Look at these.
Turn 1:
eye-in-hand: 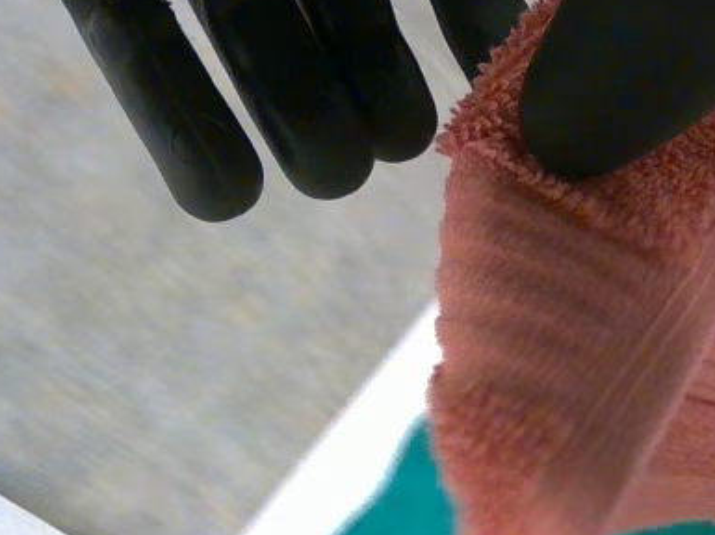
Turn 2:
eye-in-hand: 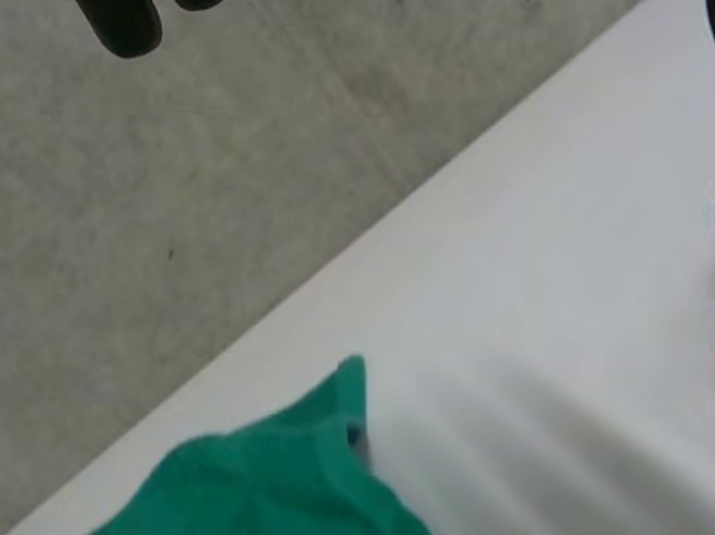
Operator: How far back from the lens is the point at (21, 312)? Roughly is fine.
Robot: 64 cm
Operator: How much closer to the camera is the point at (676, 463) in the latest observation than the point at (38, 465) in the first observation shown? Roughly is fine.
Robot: 45 cm
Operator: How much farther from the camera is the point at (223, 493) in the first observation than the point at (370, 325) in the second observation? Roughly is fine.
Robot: 24 cm
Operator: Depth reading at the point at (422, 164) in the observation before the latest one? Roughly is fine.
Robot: 73 cm
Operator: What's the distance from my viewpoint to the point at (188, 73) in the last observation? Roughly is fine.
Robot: 63 cm
